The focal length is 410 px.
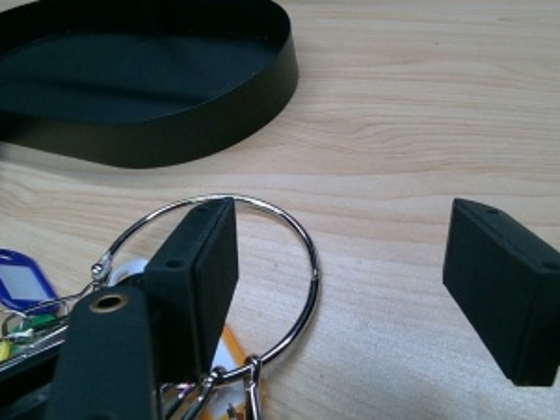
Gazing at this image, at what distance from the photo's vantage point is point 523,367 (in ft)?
0.230

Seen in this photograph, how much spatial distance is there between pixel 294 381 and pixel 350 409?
20 mm

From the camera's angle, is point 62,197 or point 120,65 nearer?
point 62,197

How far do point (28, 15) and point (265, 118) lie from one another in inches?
10.96

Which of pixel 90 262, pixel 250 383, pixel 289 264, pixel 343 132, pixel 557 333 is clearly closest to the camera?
pixel 557 333

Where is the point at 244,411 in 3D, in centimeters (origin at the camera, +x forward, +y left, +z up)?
(12.0, 1.0, -6.0)

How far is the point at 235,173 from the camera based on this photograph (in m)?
0.207

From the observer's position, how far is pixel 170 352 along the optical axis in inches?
2.91

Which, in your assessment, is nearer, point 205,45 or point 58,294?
point 58,294

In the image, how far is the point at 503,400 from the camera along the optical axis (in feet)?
0.376

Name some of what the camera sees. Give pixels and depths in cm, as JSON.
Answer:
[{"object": "keys", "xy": [253, 400], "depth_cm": 12.0}]

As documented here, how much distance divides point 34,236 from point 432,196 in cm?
18.9

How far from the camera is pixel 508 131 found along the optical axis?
0.627 ft

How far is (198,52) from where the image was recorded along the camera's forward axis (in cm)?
30.5

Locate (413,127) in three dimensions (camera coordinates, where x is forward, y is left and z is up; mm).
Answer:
(206, -70, 43)

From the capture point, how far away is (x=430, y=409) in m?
0.117

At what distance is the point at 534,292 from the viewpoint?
6.6 cm

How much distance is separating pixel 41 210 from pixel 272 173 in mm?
121
